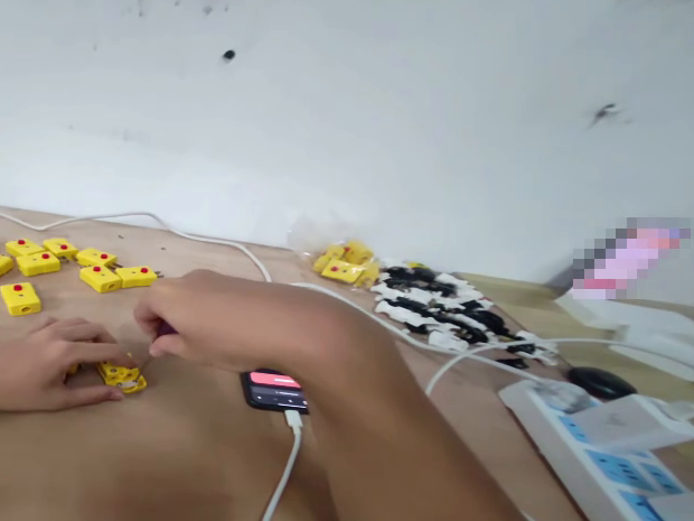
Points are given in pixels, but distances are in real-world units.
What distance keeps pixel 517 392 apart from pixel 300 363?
1.324 ft

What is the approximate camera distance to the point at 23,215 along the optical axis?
45.5 cm

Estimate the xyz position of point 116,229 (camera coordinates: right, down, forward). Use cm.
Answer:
(-33.5, -8.9, 53.1)

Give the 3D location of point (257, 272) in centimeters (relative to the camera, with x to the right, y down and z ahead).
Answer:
(-11.3, 1.5, 57.1)

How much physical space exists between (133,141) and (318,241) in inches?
14.48

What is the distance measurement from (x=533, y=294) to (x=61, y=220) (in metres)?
0.861

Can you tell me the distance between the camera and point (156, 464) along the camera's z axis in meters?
0.211

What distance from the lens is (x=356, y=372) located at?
15.6 centimetres

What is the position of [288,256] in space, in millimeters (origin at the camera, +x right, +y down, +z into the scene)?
(-81, -15, 658)

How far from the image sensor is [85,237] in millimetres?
467

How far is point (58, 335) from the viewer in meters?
0.214

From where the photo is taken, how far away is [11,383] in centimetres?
16.8

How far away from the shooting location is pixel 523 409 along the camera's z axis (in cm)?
47.3

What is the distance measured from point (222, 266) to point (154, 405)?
1.081 feet

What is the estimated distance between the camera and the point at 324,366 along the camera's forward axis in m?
0.153

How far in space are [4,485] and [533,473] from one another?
0.450m

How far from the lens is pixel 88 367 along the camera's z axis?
0.851ft
